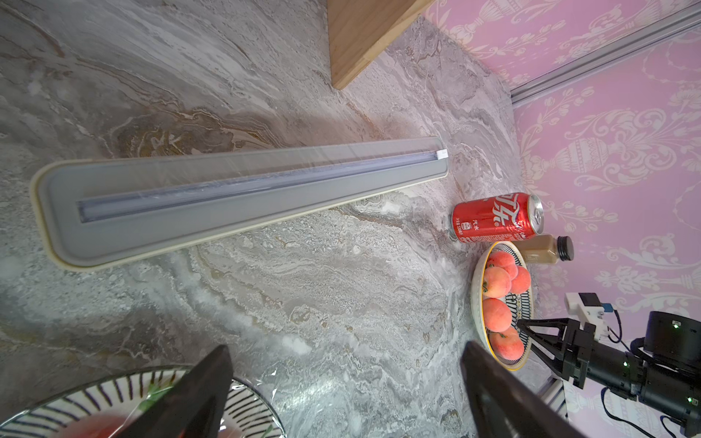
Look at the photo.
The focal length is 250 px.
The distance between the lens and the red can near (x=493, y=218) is 36.0 centimeters.
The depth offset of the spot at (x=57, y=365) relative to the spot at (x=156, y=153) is -4.3 centimeters.
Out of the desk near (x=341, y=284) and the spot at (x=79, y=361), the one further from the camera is the desk near (x=341, y=284).
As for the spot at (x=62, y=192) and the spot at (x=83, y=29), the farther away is the spot at (x=83, y=29).
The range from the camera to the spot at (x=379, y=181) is 24.7 centimeters.
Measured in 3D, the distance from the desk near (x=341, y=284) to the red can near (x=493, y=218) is 24.6 centimeters.
